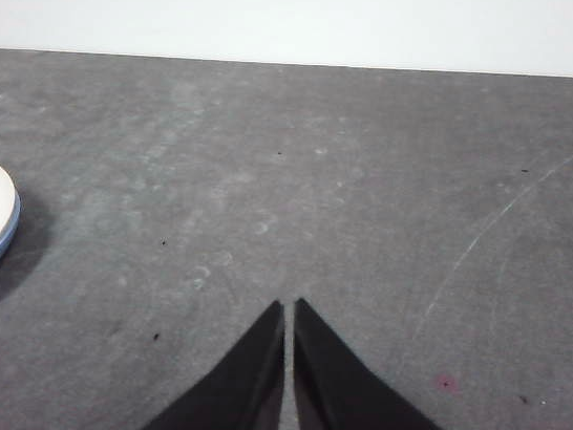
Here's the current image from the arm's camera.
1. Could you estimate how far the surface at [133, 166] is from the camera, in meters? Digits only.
0.440
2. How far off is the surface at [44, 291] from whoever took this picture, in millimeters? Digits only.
300
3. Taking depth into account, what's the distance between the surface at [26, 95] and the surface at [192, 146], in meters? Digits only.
0.265
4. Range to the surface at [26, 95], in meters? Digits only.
0.587
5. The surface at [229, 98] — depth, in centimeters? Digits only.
58.9
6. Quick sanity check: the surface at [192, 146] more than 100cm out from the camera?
No.
